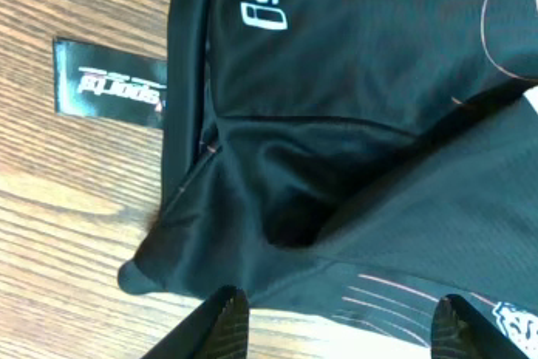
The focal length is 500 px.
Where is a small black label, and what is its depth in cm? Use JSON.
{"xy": [110, 81], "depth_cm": 19.2}
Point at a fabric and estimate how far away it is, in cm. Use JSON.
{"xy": [501, 116], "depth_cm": 16.9}
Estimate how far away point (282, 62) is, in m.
0.176
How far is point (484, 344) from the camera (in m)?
0.070
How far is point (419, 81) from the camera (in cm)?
17.1
